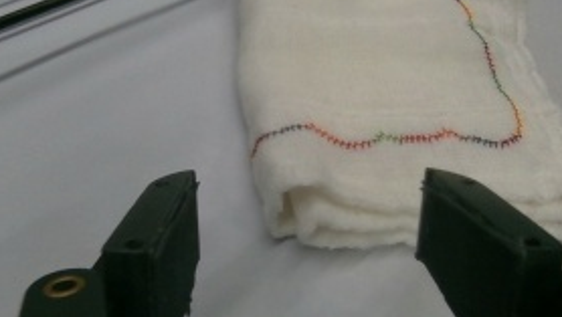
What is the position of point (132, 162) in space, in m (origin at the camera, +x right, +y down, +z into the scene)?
(-0.055, 0.002, 0.161)

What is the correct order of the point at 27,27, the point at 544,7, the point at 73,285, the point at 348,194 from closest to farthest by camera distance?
the point at 73,285 → the point at 348,194 → the point at 27,27 → the point at 544,7

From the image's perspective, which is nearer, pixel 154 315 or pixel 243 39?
pixel 154 315

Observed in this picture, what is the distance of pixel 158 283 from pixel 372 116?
0.397 ft

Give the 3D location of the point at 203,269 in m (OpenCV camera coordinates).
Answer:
(-0.026, 0.037, 0.145)

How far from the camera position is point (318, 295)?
14.7 centimetres

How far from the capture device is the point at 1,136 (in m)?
0.16

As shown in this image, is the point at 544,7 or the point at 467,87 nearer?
the point at 467,87

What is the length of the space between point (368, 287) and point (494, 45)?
0.13m

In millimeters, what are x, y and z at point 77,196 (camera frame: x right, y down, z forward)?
(-71, 13, 150)

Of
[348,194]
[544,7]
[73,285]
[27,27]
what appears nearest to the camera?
[73,285]

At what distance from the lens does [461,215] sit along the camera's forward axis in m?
0.09

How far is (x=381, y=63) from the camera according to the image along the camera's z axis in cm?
18.4

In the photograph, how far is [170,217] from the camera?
0.08 meters

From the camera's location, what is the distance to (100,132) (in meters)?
0.17

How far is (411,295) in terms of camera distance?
15.3cm

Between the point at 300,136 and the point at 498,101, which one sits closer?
the point at 300,136

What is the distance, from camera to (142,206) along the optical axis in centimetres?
8.3

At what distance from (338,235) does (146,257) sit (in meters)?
0.09

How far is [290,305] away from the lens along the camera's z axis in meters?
0.14

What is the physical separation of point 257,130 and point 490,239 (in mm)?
97

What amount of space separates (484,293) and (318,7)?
15.1cm

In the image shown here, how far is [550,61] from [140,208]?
0.770ft
